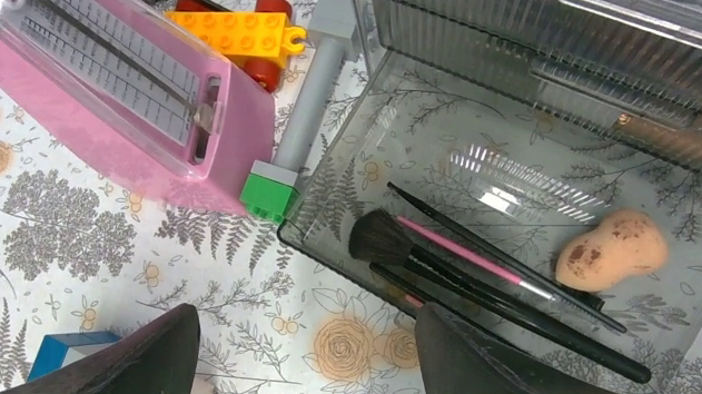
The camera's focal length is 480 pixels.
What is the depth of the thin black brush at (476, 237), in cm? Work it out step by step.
Physical size ≈ 16.8 cm
Opposite edges: (388, 185), (625, 326)
Size in pixels = √((625 - 388)² + (326 - 185)²) = 276 px
Distance = focal length · physical size / size in pixels = 480 · 16.8 / 276 = 29.2 cm
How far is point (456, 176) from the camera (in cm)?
31.9
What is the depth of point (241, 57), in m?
0.334
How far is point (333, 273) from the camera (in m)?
0.330
